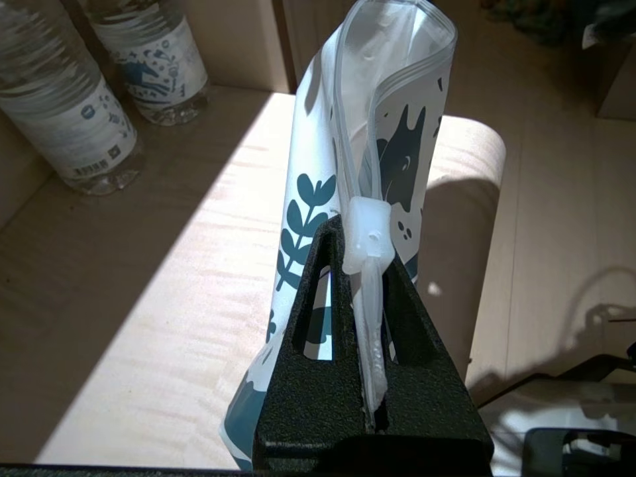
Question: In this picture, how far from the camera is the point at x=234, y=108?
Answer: 16 inches

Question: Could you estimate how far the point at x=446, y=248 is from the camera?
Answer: 11 inches

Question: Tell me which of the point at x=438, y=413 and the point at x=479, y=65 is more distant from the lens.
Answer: the point at x=479, y=65

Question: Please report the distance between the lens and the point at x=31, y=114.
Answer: 11 inches

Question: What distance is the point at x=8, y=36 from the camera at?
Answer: 10 inches

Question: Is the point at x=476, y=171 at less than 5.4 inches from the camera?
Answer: no

